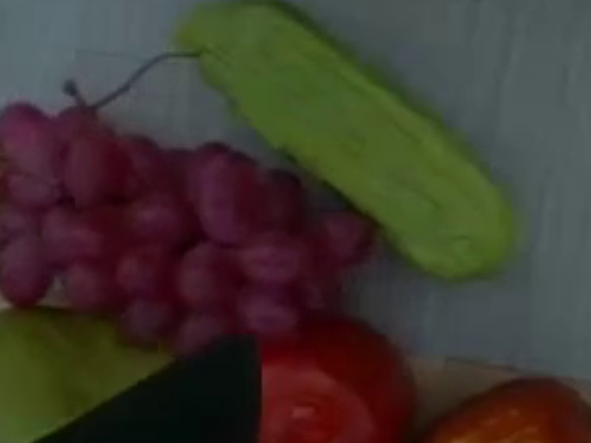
the cucumber max extent	12.5 cm.
the cucumber - width	3.7 cm.
camera range to the cucumber	25.3 cm.
